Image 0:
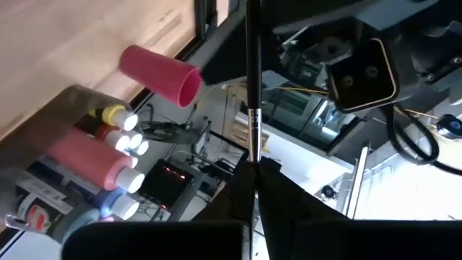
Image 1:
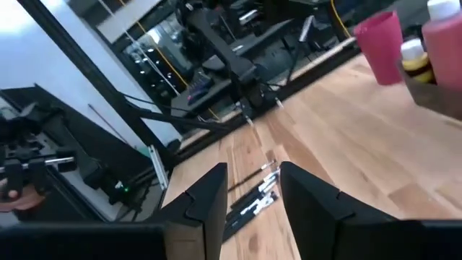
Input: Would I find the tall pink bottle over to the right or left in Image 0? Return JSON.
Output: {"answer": "left"}
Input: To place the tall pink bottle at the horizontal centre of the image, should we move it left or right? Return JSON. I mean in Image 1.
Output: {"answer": "left"}
